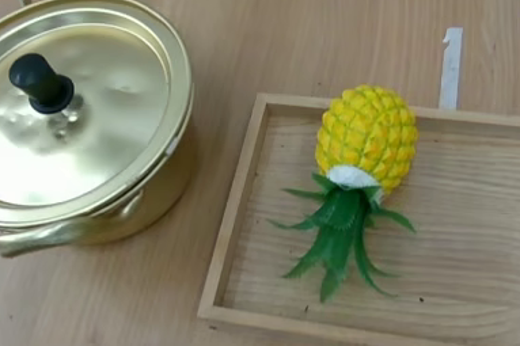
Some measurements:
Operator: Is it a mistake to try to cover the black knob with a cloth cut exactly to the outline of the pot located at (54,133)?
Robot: No.
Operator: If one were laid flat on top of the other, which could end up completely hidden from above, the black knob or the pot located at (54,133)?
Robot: The black knob.
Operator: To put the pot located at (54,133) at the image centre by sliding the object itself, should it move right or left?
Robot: Right.
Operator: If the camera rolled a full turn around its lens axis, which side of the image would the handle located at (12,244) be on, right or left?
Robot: Left.
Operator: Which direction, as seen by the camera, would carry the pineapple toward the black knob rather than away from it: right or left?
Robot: Left.
